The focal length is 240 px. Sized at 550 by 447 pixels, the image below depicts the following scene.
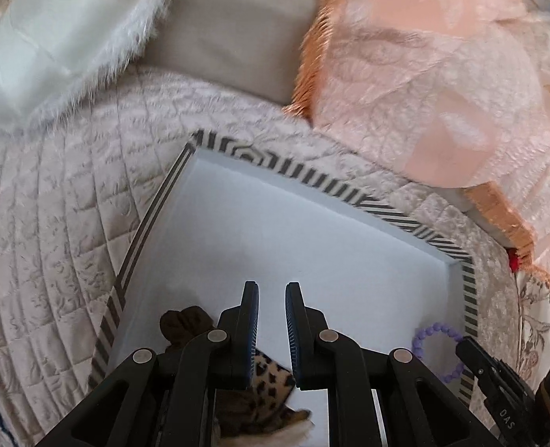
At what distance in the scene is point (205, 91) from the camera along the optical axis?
26.8 centimetres

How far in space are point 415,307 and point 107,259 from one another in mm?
276

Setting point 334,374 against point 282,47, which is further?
point 282,47

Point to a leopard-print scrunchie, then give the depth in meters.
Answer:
[269,377], 0.134 meters

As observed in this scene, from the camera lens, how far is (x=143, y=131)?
19.9 centimetres

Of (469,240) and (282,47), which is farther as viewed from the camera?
(469,240)

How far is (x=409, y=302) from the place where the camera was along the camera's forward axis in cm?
20.5

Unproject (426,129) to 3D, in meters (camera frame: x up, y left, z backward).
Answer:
(0.118, -0.186, -0.242)

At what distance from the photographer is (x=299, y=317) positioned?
90 millimetres

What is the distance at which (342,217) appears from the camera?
0.218 m

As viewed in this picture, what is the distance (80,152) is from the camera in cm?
16.5

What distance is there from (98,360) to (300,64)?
12.07 inches

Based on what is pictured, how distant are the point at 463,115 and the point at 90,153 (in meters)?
0.406

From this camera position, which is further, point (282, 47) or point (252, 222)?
point (282, 47)

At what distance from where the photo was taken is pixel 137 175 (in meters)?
0.179

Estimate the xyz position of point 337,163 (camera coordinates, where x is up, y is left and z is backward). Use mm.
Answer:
(69, -71, -266)

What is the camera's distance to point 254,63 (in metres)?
0.263

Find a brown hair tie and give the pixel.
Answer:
(185, 322)

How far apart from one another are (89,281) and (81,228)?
0.141 feet
